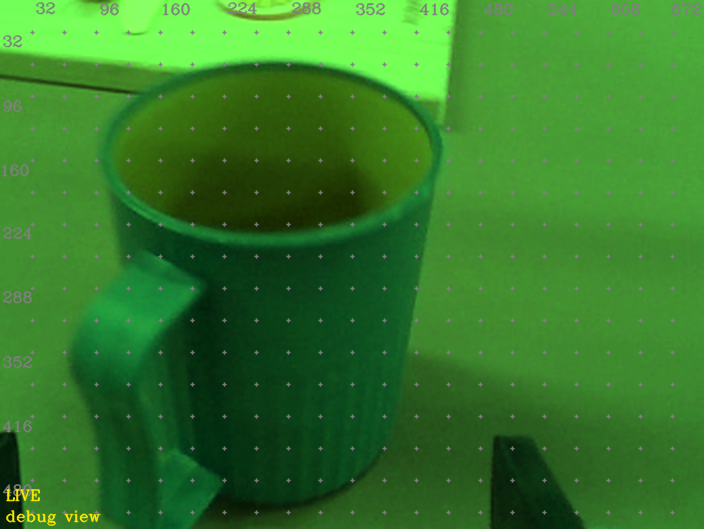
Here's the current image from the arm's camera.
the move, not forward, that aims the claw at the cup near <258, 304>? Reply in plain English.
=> The lateral and vertical move bringing the gripper in line with the cup near <258, 304> is 0.000 meters right and 0.035 meters up.
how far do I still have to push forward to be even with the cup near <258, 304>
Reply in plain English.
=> The forward offset of the cup near <258, 304> from the gripper's fingertips along the gripper's pointing direction is 0.009 meters.
